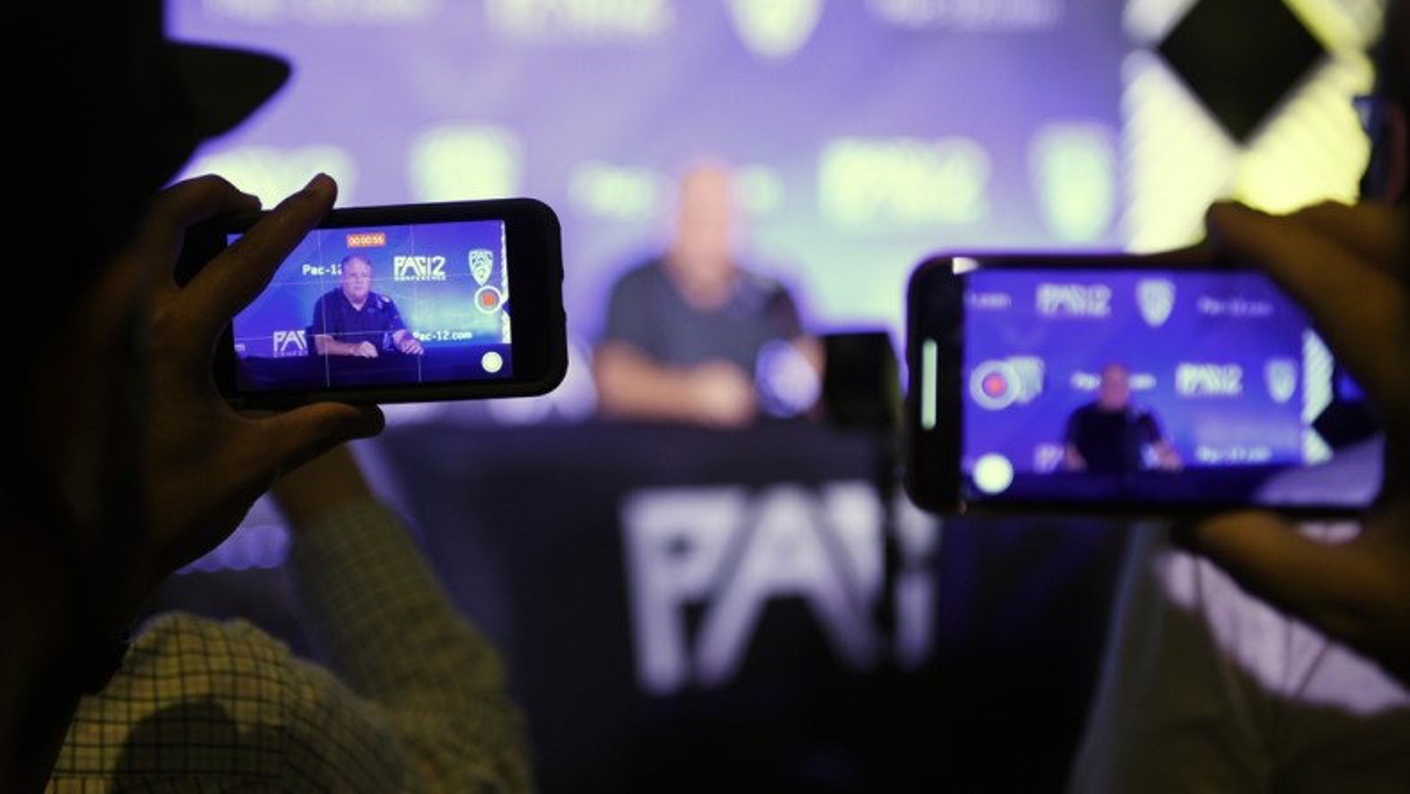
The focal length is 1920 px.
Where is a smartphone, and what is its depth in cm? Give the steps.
Pixel: (1117, 390)
Edge pixels: (909, 365), (1375, 455)
Size in pixels = sqrt((1375 - 909)^2 + (455 - 365)^2) = 475 px
Actual size: about 13.2 cm
Distance = focal length * actual size / size in pixels = 1920 * 13.2 / 475 = 53.4 cm
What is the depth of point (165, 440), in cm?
45.7
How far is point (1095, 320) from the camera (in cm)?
54.0
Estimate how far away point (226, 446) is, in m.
0.467
